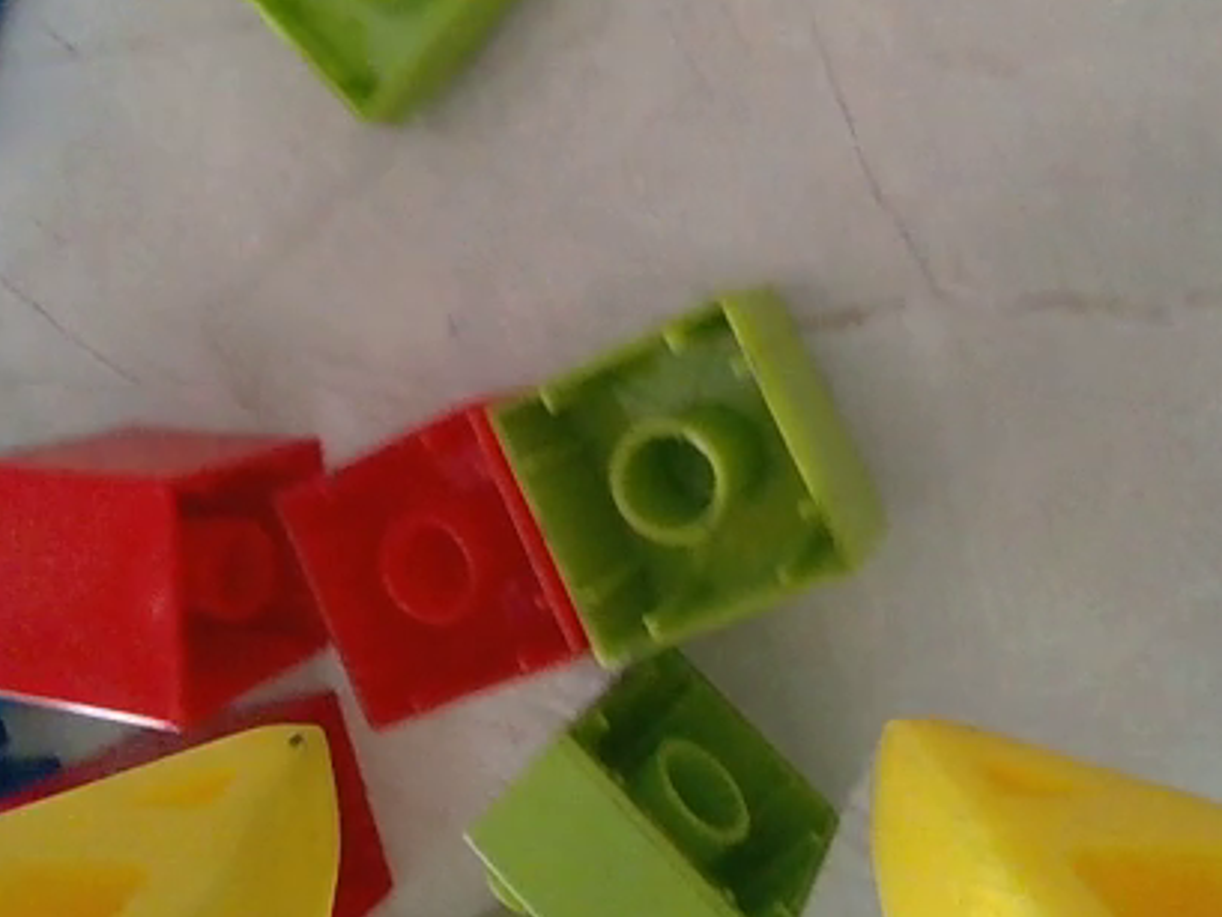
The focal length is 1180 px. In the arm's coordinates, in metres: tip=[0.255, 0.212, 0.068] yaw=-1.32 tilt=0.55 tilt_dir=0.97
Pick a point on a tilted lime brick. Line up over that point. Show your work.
Tilted lime brick: at (655, 816)
Going straight down, the gripper lands at: (721, 654)
Gap right in the image ≈ -0.007 m
Gap up in the image ≈ -0.019 m
Image right, in the arm's axes = (cos(yaw), sin(yaw)) = (cos(-1.32), sin(-1.32)) = (0.248, -0.969)
Image up, in the arm's axes = (-sin(yaw), cos(yaw)) = (0.969, 0.248)
Move = gap right · image right + gap up · image up = -0.007 · (0.248, -0.969) + (-0.019) · (0.969, 0.248) = (-0.020, 0.002) m
Goal = tip + move = (0.255, 0.212) + (-0.020, 0.002) = (0.235, 0.214) m
Length of the move = √((-0.020)² + 0.002²) = 0.02010 m
Lined up before the move (within 0.02 m)? 0.02010 ≥ 0.02, so no
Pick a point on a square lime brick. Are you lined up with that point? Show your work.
Square lime brick: at (682, 473)
Going straight down, the gripper lands at: (721, 654)
Gap right in the image ≈ -0.005 m
Gap up in the image ≈ 0.019 m
Image right, in the arm's axes = (cos(yaw), sin(yaw)) = (cos(-1.32), sin(-1.32)) = (0.248, -0.969)
Image up, in the arm's axes = (-sin(yaw), cos(yaw)) = (0.969, 0.248)
Move = gap right · image right + gap up · image up = -0.005 · (0.248, -0.969) + 0.019 · (0.969, 0.248) = (0.017, 0.010) m
Goal = tip + move = (0.255, 0.212) + (0.017, 0.010) = (0.272, 0.222) m
Length of the move = √(0.017² + 0.010²) = 0.01972 m
Lined up (within 0.02 m)? 0.01972 < 0.02, so yes
